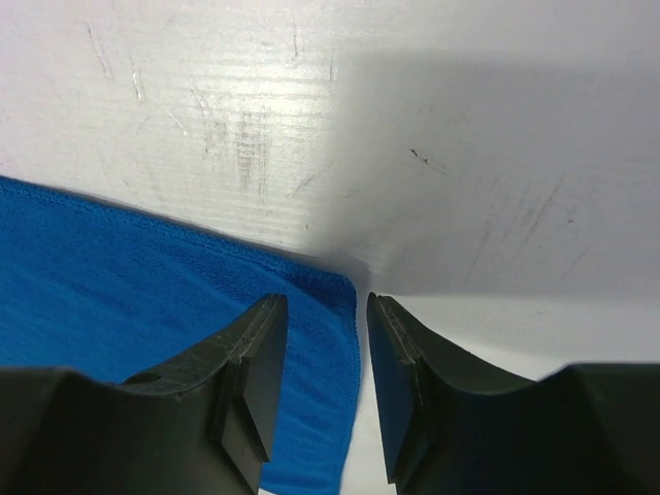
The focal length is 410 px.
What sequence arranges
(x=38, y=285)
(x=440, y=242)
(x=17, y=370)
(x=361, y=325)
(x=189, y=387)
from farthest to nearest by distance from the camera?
(x=38, y=285), (x=361, y=325), (x=440, y=242), (x=189, y=387), (x=17, y=370)

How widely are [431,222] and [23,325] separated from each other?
0.790 ft

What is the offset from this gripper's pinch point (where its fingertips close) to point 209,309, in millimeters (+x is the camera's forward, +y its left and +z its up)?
(28, 51, -5)

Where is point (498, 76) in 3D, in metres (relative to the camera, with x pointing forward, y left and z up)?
(0.092, -0.037, 0.041)

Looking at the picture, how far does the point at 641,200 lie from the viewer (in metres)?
0.103

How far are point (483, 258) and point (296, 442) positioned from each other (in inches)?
7.04

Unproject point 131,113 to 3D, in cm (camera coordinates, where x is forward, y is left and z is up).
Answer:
(12.4, 6.3, 4.4)

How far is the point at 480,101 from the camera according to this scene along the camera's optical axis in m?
0.096

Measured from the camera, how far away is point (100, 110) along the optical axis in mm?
127

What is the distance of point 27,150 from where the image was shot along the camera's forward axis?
0.147 metres

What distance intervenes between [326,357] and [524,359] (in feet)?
0.265

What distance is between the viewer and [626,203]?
10.4 cm

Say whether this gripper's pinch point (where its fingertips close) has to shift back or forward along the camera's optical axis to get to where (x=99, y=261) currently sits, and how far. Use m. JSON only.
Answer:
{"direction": "forward", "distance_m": 0.024}

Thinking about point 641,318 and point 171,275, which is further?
point 171,275

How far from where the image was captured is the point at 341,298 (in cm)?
15.5

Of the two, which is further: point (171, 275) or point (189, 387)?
point (171, 275)

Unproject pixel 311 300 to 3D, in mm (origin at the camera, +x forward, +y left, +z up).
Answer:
(158, 8, -18)

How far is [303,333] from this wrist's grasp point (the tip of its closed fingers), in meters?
0.030

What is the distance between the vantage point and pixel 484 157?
0.106 m

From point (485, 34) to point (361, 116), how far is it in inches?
1.34

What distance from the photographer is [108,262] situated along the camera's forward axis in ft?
0.566

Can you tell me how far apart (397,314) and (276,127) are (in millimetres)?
63

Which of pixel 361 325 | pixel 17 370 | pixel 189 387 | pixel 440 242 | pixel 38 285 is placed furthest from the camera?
pixel 38 285

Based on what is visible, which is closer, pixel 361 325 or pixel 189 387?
pixel 189 387

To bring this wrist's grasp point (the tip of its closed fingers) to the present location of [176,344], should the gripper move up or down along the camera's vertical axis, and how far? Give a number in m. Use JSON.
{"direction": "down", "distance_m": 0.027}

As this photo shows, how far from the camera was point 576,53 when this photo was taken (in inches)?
3.33

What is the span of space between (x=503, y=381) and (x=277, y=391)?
0.081 meters
